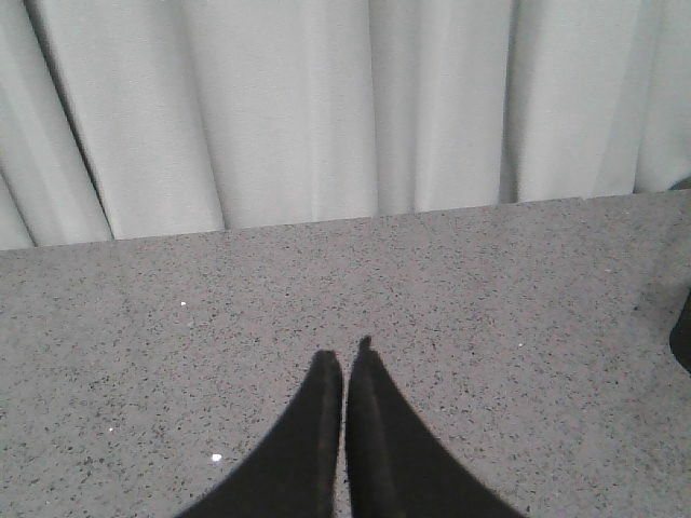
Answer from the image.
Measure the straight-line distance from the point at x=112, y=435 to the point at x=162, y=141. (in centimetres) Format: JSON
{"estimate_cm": 25.2}

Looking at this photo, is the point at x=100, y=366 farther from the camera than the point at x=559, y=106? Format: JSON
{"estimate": false}

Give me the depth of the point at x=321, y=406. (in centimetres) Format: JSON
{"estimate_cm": 8.7}

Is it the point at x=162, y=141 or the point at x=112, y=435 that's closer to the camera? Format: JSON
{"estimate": "point at x=112, y=435"}

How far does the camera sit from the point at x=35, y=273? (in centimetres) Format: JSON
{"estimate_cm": 48.1}

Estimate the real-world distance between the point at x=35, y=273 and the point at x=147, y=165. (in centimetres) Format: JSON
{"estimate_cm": 13.8}

